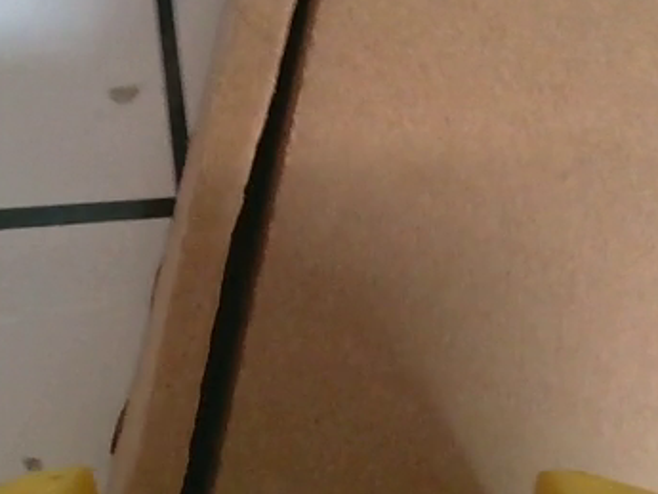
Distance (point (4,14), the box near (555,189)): 10.7 centimeters
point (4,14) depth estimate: 14.1 centimeters
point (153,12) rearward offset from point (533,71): 2.8 centimeters
